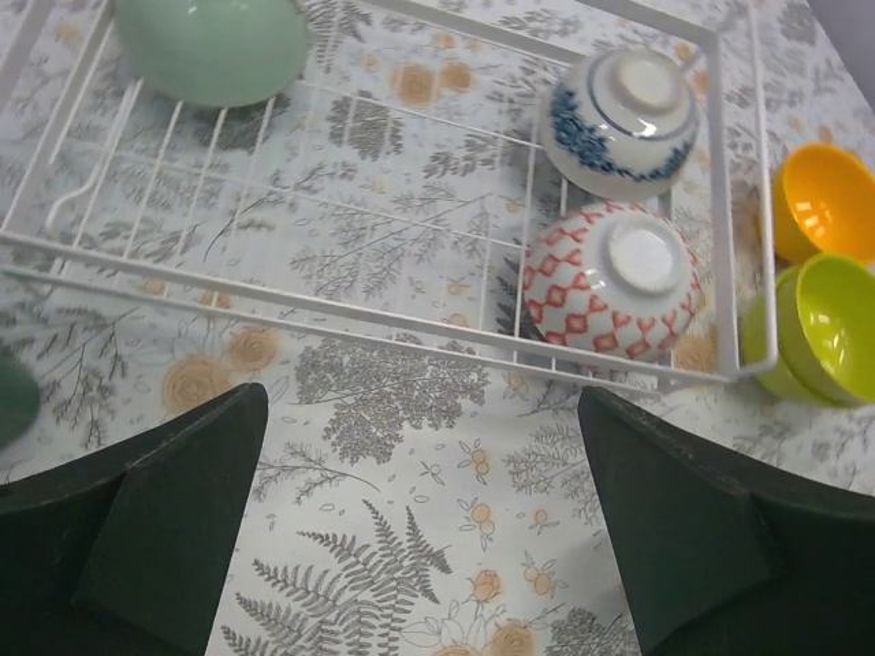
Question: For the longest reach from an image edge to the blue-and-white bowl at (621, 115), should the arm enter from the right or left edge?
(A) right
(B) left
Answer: B

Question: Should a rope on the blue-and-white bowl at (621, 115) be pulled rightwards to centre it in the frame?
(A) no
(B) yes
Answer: A

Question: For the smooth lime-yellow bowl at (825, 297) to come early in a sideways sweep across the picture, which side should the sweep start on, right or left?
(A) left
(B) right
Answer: B

